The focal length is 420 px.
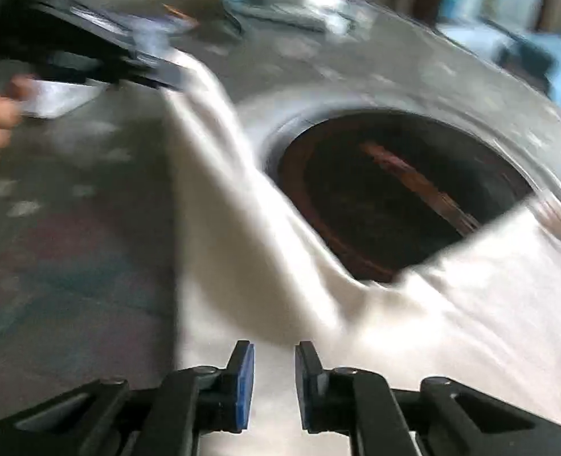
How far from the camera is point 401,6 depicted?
2350mm

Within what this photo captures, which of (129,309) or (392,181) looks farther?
(392,181)

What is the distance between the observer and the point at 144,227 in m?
0.24

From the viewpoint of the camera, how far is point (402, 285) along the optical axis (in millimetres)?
221

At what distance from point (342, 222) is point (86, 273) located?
154 millimetres

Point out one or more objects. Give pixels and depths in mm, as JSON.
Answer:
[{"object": "cream shirt", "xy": [473, 338], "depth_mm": 198}, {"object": "grey star-patterned bed cover", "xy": [57, 219], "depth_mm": 239}]

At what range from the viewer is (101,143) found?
11.62 inches

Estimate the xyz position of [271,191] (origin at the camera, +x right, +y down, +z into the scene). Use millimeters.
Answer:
(-5, -23, 265)

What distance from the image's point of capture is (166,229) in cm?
23.9

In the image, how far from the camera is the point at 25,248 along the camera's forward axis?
22.2 centimetres

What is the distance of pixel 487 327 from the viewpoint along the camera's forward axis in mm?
203

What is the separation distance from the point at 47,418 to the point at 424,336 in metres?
0.18

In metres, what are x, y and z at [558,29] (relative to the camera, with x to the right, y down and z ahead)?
(1.346, -0.984, 1.550)

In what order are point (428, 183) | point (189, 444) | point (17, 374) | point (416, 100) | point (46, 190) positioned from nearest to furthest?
point (189, 444) < point (17, 374) < point (46, 190) < point (428, 183) < point (416, 100)

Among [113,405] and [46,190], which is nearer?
[113,405]

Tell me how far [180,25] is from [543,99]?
0.46 meters

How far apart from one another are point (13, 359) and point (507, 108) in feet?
1.58

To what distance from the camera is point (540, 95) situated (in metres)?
0.44
